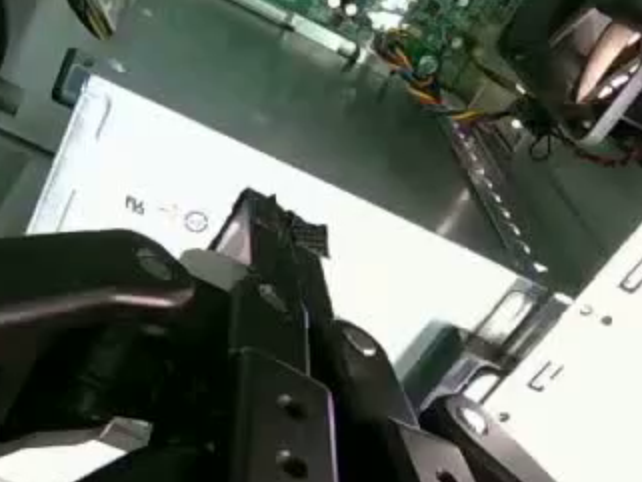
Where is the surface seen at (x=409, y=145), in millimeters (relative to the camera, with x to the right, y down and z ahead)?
(30, -33, 281)

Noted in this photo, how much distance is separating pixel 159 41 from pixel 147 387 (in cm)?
15.8

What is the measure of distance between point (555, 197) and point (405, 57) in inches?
3.84

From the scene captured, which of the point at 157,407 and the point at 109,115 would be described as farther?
the point at 109,115

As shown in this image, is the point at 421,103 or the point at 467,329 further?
the point at 421,103

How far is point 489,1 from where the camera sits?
1.086ft

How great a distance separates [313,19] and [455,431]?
0.246 meters

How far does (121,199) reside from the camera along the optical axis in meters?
0.209

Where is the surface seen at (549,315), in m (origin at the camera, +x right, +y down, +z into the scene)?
(0.062, 0.021, 0.225)

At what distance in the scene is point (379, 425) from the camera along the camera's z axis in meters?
0.104

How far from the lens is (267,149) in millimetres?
211

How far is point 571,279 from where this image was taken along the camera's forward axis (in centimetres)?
23.8

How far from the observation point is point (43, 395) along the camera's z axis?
0.324ft

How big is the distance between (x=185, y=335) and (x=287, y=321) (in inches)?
0.62

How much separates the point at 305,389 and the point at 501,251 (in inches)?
5.95

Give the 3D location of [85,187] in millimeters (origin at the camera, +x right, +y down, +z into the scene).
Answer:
(-63, -14, 206)

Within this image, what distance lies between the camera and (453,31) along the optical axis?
337mm

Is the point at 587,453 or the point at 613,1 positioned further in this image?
the point at 587,453

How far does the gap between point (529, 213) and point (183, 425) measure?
19.8 centimetres

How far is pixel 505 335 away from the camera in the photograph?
0.772 ft

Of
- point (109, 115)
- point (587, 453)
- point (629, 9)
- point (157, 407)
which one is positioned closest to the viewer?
point (157, 407)

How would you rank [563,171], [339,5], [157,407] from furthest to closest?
[339,5] → [563,171] → [157,407]

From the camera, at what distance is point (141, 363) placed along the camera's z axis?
107 mm
